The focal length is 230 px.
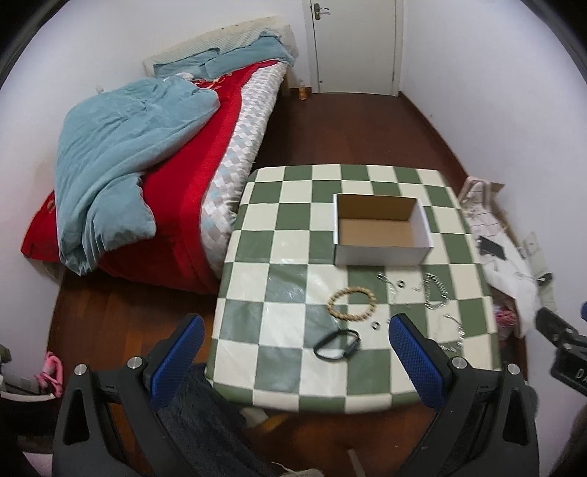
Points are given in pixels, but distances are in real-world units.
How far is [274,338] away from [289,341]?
26 mm

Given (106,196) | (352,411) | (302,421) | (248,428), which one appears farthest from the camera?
(302,421)

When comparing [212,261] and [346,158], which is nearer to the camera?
[212,261]

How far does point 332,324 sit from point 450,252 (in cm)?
29.3

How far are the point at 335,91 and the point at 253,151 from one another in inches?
71.56

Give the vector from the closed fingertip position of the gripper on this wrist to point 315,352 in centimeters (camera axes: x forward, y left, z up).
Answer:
(19.7, -3.1, -12.7)

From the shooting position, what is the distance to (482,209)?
28.33 inches

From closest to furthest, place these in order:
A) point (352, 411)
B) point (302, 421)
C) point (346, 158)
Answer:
point (352, 411)
point (302, 421)
point (346, 158)

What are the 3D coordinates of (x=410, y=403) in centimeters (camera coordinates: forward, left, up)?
(26.7, -18.7, -25.0)

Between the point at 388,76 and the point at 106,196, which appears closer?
the point at 106,196

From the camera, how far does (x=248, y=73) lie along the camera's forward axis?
1.122 meters

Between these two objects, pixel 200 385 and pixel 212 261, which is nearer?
pixel 200 385

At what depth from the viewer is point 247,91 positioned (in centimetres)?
91.0

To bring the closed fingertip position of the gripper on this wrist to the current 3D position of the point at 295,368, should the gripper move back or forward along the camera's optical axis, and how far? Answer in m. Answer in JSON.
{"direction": "forward", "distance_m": 0.191}

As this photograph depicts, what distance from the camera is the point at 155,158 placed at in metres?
0.546

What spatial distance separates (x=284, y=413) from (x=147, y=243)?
0.546 metres

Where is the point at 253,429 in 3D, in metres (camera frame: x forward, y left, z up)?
(0.354, 0.089, -0.379)

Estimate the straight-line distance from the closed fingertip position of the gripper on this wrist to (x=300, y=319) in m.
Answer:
0.250

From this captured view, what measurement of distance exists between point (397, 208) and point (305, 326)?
29.2cm

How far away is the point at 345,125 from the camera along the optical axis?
58.04 inches

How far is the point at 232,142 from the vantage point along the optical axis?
658mm

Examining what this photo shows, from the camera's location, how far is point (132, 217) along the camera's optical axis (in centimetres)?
42.4

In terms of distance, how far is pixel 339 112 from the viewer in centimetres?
160.3

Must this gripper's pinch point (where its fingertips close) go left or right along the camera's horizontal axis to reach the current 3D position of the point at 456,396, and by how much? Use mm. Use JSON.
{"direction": "right", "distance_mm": 51}

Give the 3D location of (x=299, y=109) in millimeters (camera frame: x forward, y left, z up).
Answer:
(1688, -32, 1210)

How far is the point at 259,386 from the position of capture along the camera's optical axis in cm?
30.9

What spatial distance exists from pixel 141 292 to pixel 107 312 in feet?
0.935
